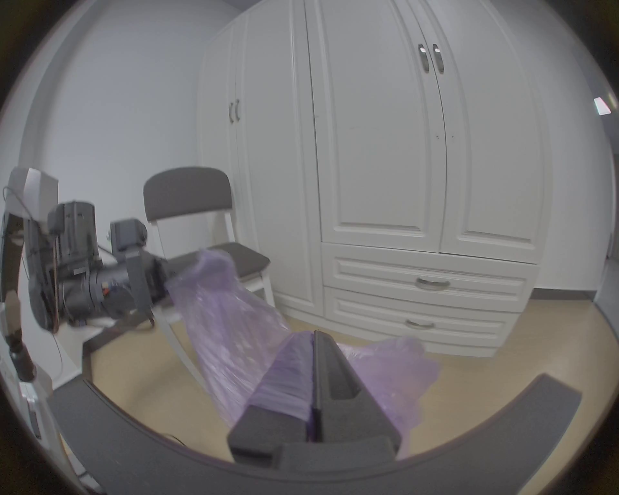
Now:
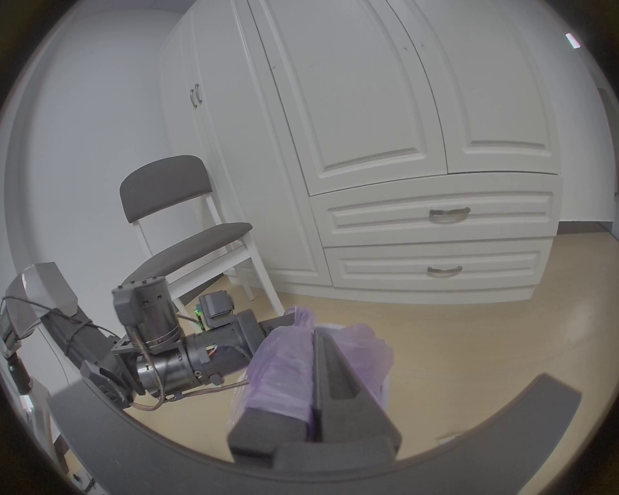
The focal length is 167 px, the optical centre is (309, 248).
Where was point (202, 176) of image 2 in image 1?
[226, 193]
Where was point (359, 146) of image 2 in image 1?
[374, 214]
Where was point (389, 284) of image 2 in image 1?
[372, 326]
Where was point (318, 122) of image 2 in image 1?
[344, 184]
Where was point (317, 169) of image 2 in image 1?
[334, 222]
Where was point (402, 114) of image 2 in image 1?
[415, 197]
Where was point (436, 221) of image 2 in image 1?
[420, 287]
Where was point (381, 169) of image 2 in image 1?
[387, 238]
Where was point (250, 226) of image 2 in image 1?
[268, 261]
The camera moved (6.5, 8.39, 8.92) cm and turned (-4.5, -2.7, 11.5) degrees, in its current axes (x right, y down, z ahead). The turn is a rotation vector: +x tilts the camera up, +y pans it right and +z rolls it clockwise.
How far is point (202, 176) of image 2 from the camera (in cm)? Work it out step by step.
In image 1: (226, 193)
Lens distortion: too large to triangulate
Estimated depth ≈ 61.6 cm
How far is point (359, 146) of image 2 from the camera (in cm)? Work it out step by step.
In image 1: (374, 214)
Lens distortion: too large to triangulate
Estimated depth ≈ 38.7 cm
